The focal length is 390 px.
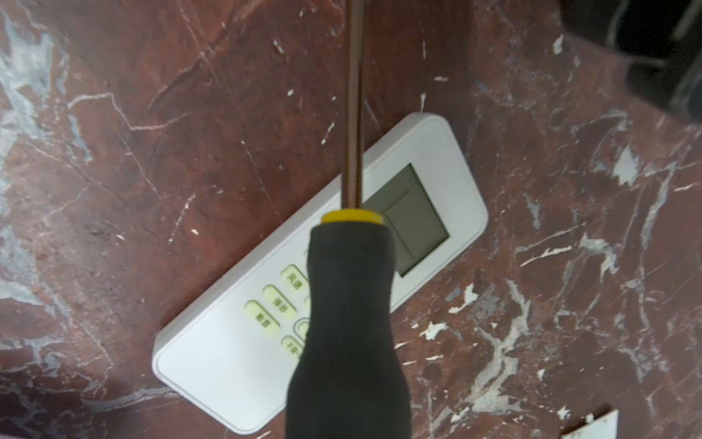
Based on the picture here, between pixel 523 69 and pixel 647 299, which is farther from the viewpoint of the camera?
pixel 647 299

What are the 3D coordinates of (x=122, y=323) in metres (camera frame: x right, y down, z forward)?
(-0.083, 0.036, 0.139)

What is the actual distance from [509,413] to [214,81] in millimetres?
238

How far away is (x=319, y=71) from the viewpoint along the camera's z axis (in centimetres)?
13.8

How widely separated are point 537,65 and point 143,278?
17.1 centimetres

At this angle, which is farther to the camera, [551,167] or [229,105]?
[551,167]

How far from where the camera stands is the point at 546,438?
0.266 meters

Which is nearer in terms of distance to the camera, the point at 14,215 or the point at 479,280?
the point at 14,215

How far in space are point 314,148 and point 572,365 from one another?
0.215m

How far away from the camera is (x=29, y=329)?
128 millimetres

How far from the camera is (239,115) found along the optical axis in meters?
0.133

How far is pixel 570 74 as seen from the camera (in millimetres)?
177

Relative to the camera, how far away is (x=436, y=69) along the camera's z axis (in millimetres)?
153

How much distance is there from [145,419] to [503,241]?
17.6 cm

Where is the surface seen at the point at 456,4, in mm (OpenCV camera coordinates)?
(37, -70, 149)

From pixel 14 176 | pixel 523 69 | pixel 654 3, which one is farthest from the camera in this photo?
pixel 523 69

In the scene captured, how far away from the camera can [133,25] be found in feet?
0.380

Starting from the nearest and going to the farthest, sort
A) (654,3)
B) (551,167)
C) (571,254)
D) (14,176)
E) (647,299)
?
(654,3), (14,176), (551,167), (571,254), (647,299)

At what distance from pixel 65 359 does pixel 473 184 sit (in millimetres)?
161

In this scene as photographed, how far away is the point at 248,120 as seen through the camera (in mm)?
135

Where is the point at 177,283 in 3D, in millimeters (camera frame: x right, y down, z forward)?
(-64, 22, 142)

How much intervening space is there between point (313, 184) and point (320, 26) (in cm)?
4.9

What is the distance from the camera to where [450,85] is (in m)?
0.157
